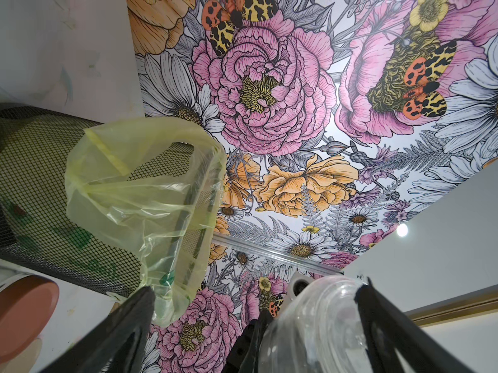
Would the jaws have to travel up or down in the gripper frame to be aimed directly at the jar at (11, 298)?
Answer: Down.
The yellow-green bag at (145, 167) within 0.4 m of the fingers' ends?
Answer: Yes.
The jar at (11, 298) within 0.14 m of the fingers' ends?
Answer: No.
